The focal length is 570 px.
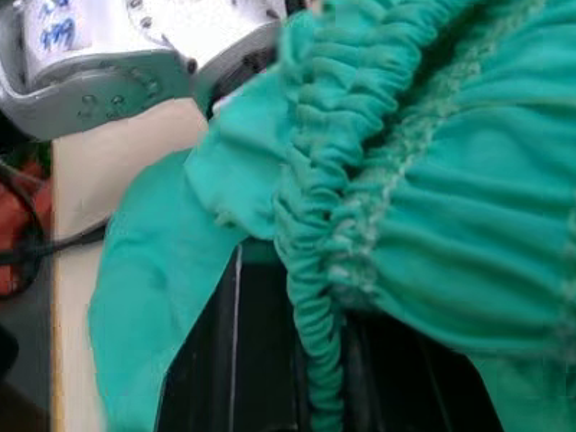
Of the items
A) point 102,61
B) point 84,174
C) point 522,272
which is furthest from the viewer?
point 84,174

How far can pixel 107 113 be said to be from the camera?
247 millimetres

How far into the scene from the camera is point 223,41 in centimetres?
22.0

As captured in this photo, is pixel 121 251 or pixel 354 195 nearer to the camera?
pixel 354 195

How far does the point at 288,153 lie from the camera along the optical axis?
0.07 meters

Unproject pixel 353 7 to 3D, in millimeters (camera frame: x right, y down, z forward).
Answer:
(8, -26, 69)

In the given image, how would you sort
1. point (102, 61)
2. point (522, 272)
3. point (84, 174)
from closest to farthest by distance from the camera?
point (522, 272) → point (102, 61) → point (84, 174)

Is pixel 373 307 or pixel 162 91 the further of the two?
pixel 162 91

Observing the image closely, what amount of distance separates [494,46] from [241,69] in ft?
0.57

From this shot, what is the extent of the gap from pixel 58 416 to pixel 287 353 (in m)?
0.20

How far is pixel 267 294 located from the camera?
6.6 cm

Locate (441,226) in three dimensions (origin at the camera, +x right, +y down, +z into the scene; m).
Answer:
(0.016, 0.001, 0.058)

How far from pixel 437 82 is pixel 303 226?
0.073 ft

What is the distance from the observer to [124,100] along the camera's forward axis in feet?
0.79

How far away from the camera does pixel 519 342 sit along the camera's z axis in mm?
59

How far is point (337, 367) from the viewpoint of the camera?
0.206 feet

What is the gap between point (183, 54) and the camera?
0.722 feet

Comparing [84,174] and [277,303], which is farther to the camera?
[84,174]

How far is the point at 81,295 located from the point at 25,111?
0.278 feet

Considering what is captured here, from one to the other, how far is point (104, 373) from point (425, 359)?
176 mm

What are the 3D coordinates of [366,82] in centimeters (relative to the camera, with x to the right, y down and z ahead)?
(0.9, -1.5, 6.3)

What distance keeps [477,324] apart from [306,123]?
31 millimetres

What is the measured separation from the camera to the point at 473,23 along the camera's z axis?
0.06 metres
